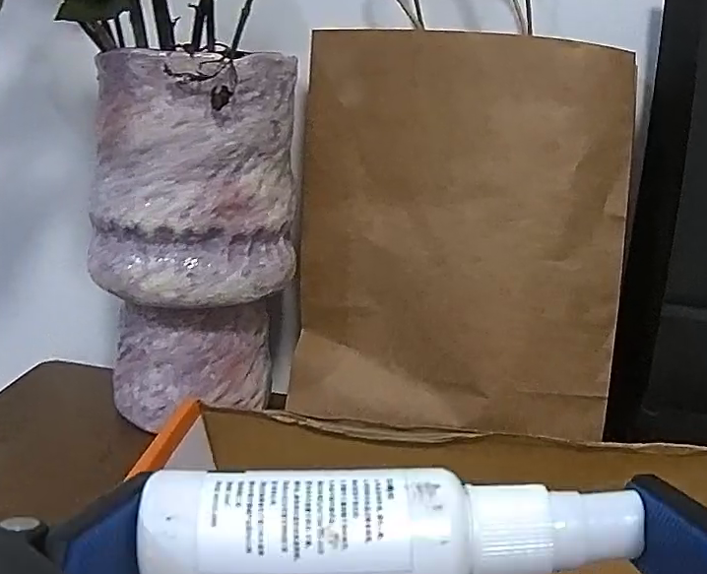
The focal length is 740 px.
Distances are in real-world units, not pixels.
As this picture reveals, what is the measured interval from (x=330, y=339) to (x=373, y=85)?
166 mm

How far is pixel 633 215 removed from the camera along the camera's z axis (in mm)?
458

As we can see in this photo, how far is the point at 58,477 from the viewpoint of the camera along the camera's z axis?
401mm

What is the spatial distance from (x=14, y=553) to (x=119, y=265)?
1.133 feet

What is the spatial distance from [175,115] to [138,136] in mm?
25

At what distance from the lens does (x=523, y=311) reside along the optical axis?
43.4 cm

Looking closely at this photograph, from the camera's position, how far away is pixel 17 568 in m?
0.081

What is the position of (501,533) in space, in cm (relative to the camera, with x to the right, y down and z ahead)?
(2.6, 4.4, 12.4)

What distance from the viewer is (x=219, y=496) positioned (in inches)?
4.80

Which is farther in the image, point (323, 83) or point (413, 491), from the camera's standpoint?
point (323, 83)

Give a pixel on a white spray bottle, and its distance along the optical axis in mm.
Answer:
(347,539), 117 mm

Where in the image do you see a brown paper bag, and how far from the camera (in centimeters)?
(464, 234), 43.6 centimeters

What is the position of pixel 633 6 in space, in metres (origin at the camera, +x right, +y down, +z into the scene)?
(0.184, -0.188, 0.440)

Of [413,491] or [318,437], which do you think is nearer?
[413,491]

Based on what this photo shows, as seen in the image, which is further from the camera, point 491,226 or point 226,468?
point 491,226

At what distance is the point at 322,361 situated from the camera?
47.9cm

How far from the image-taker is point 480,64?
420mm

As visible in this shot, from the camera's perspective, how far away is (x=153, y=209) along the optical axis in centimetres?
39.9

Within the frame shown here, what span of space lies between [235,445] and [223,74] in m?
0.196
